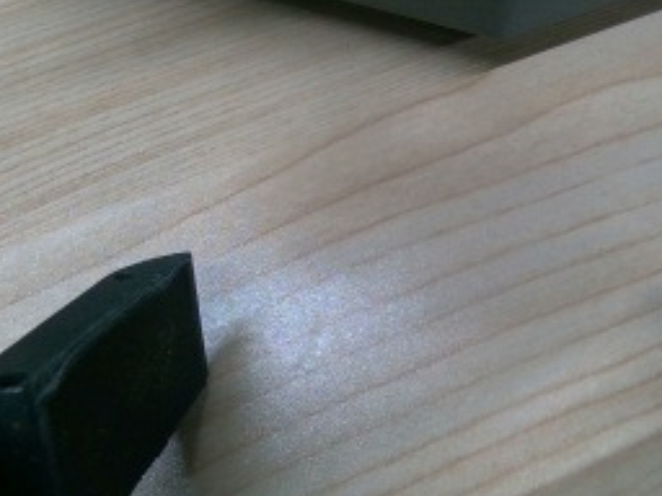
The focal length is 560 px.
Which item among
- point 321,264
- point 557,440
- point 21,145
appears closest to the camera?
point 557,440

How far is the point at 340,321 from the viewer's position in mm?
138

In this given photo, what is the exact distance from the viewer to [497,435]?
0.396ft

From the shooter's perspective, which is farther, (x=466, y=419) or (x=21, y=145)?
(x=21, y=145)

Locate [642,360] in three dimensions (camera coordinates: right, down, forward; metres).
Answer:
(0.073, 0.027, 0.123)

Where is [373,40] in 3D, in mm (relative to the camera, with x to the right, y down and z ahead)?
(14, -67, 180)

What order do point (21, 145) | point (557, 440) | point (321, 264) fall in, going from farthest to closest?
1. point (21, 145)
2. point (321, 264)
3. point (557, 440)

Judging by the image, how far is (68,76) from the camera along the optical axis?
188mm

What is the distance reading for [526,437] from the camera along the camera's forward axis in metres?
0.120

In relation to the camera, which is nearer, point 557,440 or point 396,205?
point 557,440

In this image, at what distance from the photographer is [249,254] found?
0.493ft

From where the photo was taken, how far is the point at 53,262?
0.157m

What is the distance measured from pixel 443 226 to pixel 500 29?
0.058 meters

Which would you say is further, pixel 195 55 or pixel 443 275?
pixel 195 55

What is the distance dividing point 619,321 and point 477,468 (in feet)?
0.163

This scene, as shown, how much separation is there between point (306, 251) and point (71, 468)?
8.8cm

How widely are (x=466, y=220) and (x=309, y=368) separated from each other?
0.056 meters

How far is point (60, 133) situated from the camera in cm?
17.7

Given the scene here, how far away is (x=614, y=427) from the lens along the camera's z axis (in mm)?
118

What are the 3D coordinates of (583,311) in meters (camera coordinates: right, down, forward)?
(0.062, 0.016, 0.131)

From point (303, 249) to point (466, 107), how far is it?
0.065 meters

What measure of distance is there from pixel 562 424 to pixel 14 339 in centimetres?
13.1

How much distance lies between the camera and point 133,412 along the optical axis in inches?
3.14
